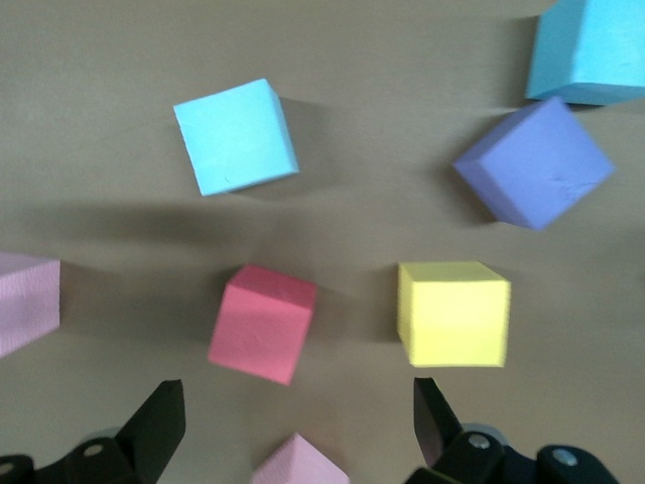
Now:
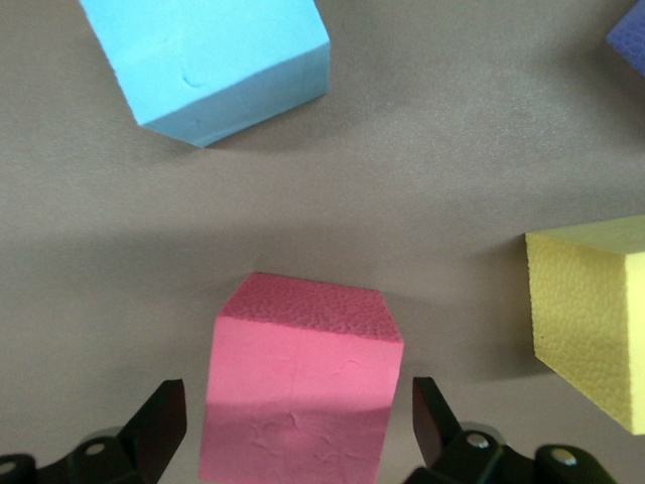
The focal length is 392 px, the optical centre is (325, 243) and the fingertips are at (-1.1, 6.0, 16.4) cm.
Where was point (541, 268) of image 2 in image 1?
[402, 283]
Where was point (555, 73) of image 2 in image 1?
[425, 178]
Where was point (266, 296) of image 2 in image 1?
[252, 279]
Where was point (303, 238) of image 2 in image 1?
[278, 249]
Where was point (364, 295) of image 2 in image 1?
[305, 286]
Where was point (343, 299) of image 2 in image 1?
[292, 286]
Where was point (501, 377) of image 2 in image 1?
[377, 341]
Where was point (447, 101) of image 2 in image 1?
[364, 185]
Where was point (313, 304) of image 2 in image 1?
[275, 286]
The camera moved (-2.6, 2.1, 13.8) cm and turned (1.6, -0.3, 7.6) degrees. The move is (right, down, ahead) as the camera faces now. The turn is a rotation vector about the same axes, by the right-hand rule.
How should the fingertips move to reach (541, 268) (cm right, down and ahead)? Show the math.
In image 1: (402, 283)
Lens distortion: small
Corrected for the turn = (402, 283) rotated by (-1.6, 0.3, -7.6) degrees = (410, 283)
Shift in x = 410 - 541 = -131 px
Pixels from centre = 410 - 325 = 85 px
Depth = (focal length * move right - pixels from centre * move ahead) / shift = (392 * (-2.6) - 85 * 13.8) / (-131) = (-1019.2 - 1173) / (-131) = -2192.2 / (-131) = 16.7 cm
Right of the camera = (x - centre x) * depth / focal length = (541 - 325) * 16.7 / 392 = 9.2 cm
Down from the camera = (y - centre y) * depth / focal length = (268 - 243) * 16.7 / 392 = 1.1 cm
From the fingertips = (right, down, depth) - fingertips = (9.2, 1.1, 16.7) - (-1.1, 6.0, 16.4) = (10.3, -4.9, 0.3) cm
Would the fingertips close on that exact spot? no
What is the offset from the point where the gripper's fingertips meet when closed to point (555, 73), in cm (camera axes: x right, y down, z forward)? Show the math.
In image 1: (425, 178)
Lens distortion: small
Corrected for the turn = (425, 178) rotated by (-1.6, 0.3, -7.6) degrees = (418, 176)
Shift in x = 418 - 555 = -137 px
Pixels from centre = 418 - 325 = 93 px
Depth = (focal length * move right - pixels from centre * move ahead) / shift = (392 * (-2.6) - 93 * 13.8) / (-137) = (-1019.2 - 1283.4) / (-137) = -2302.6 / (-137) = 16.8 cm
Right of the camera ≈ 10.0 cm
Down from the camera ≈ -7.4 cm
From the fingertips = (right, down, depth) - fingertips = (10.0, -7.4, 16.8) - (-1.1, 6.0, 16.4) = (11.1, -13.4, 0.4) cm
Would the fingertips close on that exact spot? no
